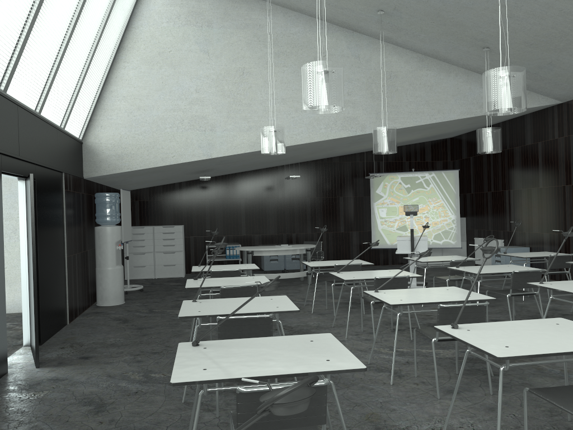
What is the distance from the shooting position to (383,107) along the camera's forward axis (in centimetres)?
836

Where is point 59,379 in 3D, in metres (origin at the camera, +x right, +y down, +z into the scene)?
(-1.96, 1.42, 4.30)

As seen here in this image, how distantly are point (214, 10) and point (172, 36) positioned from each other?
799 millimetres

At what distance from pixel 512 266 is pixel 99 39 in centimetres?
612

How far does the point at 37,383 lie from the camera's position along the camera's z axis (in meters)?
4.21

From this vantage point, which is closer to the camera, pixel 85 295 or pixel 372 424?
pixel 372 424

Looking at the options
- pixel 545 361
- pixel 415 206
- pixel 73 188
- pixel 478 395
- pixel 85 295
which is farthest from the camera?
pixel 415 206

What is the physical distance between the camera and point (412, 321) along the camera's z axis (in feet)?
20.2

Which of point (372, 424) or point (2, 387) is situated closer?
point (372, 424)

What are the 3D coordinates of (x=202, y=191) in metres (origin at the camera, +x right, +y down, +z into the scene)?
(-2.00, -0.55, 11.80)

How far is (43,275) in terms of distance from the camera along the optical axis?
18.2 ft

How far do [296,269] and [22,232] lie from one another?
7020mm

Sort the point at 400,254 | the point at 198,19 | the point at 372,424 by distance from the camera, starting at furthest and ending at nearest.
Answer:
the point at 400,254 → the point at 198,19 → the point at 372,424

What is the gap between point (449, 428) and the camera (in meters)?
3.17

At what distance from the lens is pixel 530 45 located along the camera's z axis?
7271 millimetres

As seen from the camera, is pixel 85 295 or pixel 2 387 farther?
pixel 85 295

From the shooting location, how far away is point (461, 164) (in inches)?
490

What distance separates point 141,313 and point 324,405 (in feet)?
18.1

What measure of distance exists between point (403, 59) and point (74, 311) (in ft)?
21.4

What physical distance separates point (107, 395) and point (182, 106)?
197 inches

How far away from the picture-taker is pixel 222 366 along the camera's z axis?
7.88 ft

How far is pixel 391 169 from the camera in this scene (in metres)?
12.6

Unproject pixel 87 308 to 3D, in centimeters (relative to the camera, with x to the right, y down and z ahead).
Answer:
(-302, 141, 752)
